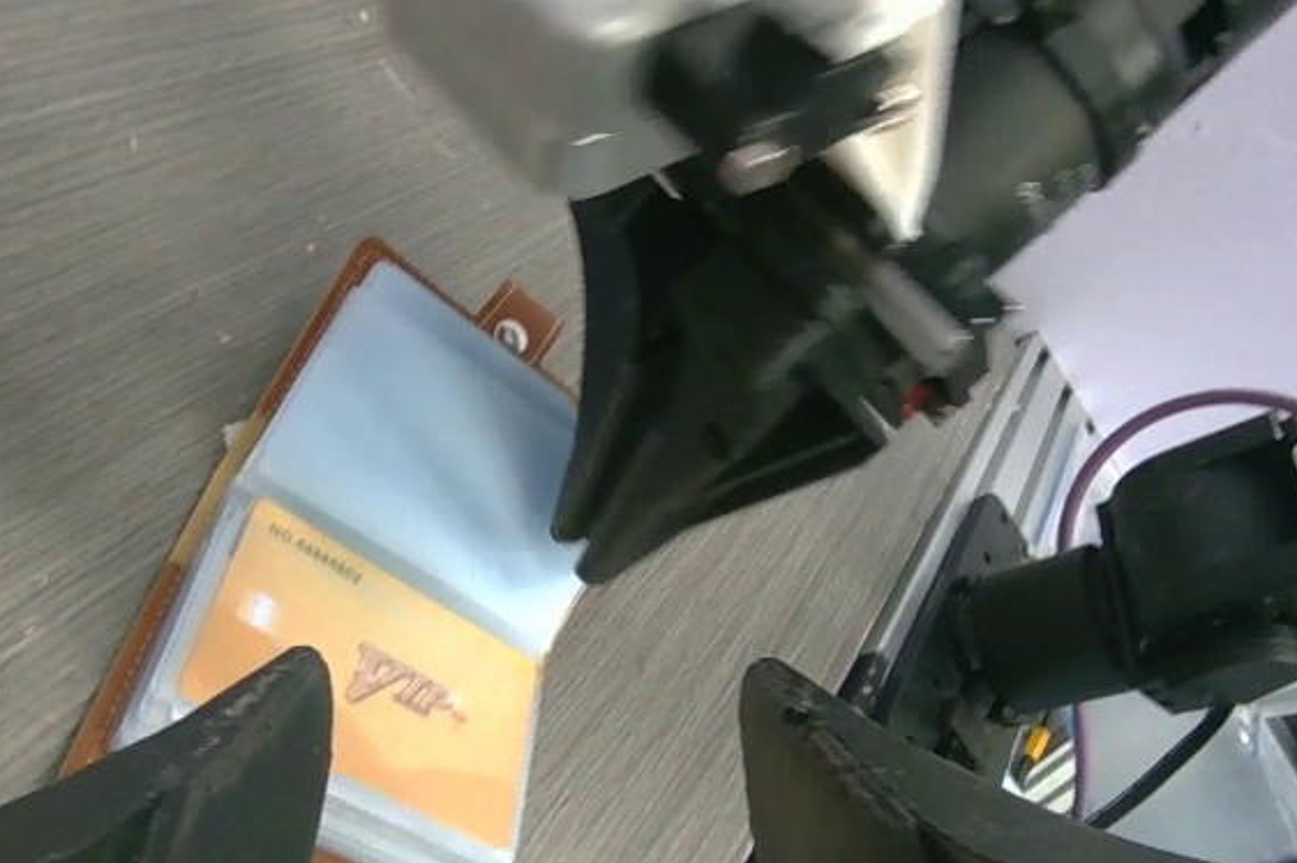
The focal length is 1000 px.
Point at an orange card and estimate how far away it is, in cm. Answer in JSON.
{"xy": [430, 679], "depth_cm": 23.5}
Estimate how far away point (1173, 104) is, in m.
0.167
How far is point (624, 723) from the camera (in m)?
0.298
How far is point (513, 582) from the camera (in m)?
0.262
